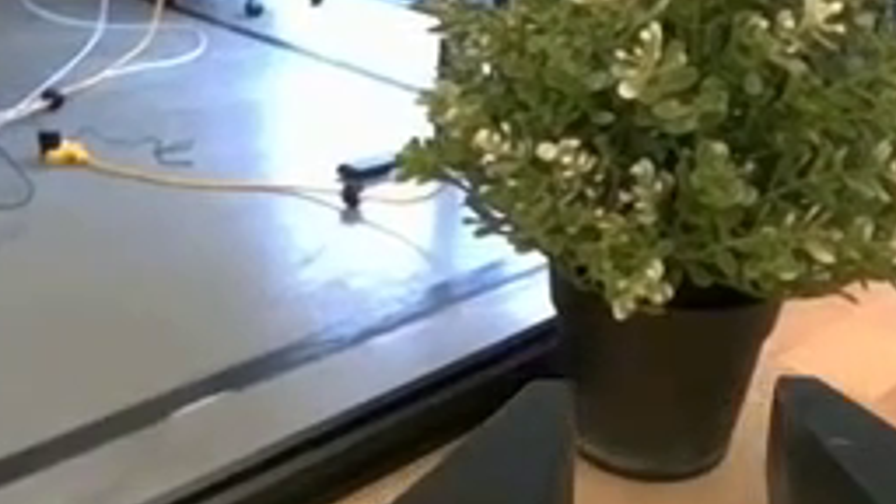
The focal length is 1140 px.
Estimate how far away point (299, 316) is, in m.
2.22
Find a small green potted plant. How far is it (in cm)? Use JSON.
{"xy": [691, 134], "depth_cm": 32.4}
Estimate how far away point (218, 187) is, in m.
2.79
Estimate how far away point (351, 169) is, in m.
2.86
